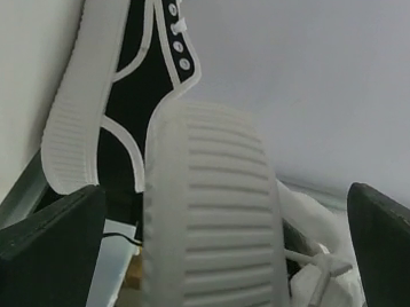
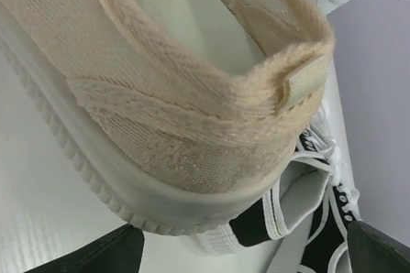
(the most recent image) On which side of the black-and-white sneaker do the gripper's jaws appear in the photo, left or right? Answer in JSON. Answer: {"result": "left"}
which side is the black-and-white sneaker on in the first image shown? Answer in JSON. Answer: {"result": "left"}
